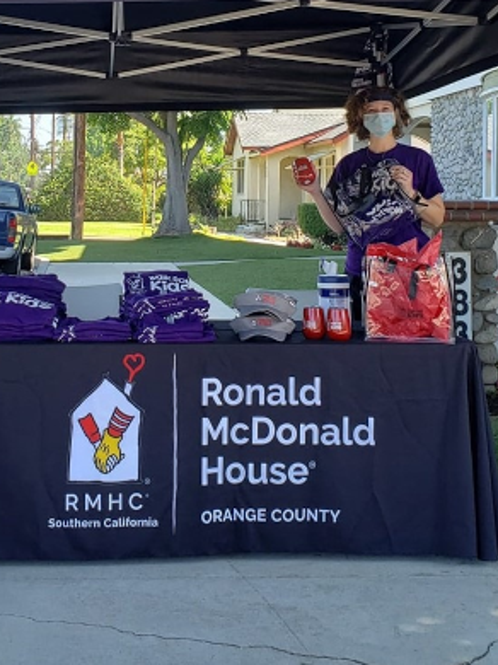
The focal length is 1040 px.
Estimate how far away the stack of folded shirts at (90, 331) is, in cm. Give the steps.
Edges: (57, 330), (132, 330)
Actual size ~ 33.2 cm
Apparent size = 132 - 57 = 75 px
Distance from the camera = focal length * actual size / apparent size = 1040 * 33.2 / 75 = 460.4 cm
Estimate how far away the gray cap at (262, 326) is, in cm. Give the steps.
Edges: (230, 325), (295, 326)
Actual size ~ 29.2 cm
Apparent size = sqrt((295 - 230)**2 + (326 - 325)**2) = 65 px
Distance from the camera = focal length * actual size / apparent size = 1040 * 29.2 / 65 = 467.2 cm
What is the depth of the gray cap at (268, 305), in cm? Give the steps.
Edges: (234, 301), (295, 306)
Actual size ~ 28.2 cm
Apparent size = sqrt((295 - 234)**2 + (306 - 301)**2) = 61 px
Distance from the camera = focal length * actual size / apparent size = 1040 * 28.2 / 61 = 480.8 cm
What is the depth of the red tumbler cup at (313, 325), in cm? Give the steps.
Edges: (313, 306), (313, 340)
Actual size ~ 15.3 cm
Apparent size = 340 - 306 = 34 px
Distance from the camera = focal length * actual size / apparent size = 1040 * 15.3 / 34 = 468.0 cm
